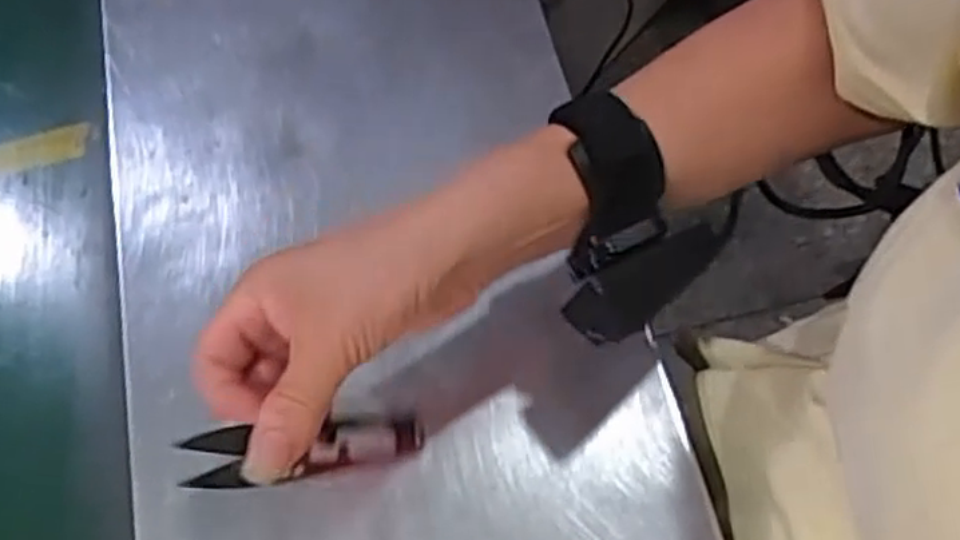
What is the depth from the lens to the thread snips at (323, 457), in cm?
35.1
